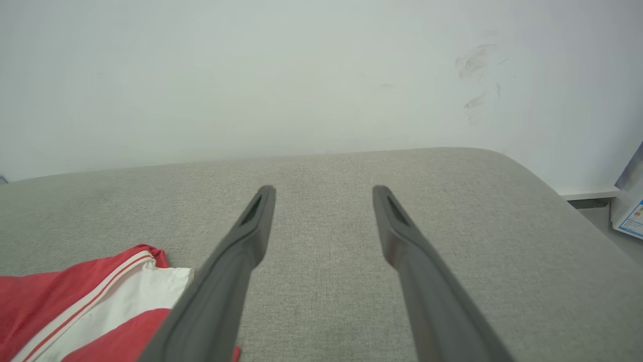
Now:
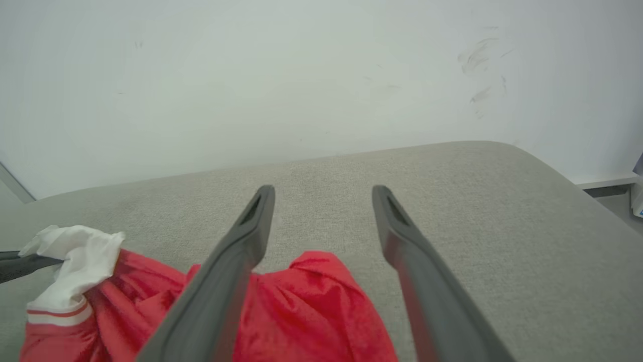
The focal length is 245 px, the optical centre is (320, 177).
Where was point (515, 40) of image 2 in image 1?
[513, 48]
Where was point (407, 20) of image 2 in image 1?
[407, 19]
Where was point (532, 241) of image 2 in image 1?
[521, 256]
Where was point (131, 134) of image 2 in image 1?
[112, 118]
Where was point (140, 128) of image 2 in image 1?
[121, 113]
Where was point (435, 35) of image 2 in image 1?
[434, 37]
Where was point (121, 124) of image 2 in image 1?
[101, 107]
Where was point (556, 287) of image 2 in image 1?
[543, 306]
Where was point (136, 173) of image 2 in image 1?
[115, 160]
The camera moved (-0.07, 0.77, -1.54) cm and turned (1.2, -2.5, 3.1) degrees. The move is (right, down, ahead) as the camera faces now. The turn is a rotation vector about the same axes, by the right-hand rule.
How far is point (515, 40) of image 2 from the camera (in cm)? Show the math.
Match in image 1: (513, 48)
Lens distortion: too large to triangulate
Depth by eye ≈ 51.2 cm
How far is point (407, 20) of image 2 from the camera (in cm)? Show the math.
Match in image 1: (407, 19)
Lens distortion: small
Without the rotation = (407, 19) rotated by (-1.2, 2.5, -3.1) degrees = (409, 19)
Disparity in x = 409 - 407 = 2 px, too small to triangulate
Depth by eye ≈ 50.0 cm
